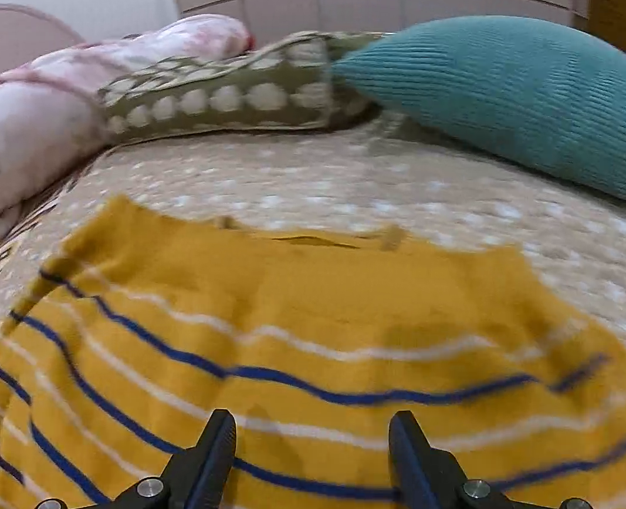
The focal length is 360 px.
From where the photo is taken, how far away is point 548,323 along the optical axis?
13.8 cm

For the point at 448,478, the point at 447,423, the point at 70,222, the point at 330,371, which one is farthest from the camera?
the point at 70,222

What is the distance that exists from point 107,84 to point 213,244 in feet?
1.46

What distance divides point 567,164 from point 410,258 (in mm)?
192

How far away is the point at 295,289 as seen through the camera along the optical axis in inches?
6.96

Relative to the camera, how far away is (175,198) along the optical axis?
1.109 ft

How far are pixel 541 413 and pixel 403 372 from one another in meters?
0.06

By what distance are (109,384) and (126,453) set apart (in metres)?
0.04

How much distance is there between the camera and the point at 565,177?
25.8 cm

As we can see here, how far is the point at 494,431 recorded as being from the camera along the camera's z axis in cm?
11.2

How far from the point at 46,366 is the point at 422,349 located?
0.636ft

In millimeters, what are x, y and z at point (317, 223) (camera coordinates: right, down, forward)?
(3, -23, 270)

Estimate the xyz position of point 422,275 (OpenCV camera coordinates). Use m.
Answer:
(0.056, 0.009, 0.177)

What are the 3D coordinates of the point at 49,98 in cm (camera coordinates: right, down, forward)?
(-40.0, -26.8, 41.4)

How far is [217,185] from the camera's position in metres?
0.34

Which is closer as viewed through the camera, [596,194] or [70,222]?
[596,194]

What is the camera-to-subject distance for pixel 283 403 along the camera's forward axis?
0.437 ft

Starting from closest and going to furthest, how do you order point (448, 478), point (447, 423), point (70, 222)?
point (448, 478)
point (447, 423)
point (70, 222)

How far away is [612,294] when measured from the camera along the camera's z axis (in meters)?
0.18

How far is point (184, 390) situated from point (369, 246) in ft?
0.42

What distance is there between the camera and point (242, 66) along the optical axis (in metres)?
0.36

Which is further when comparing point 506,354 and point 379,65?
point 379,65
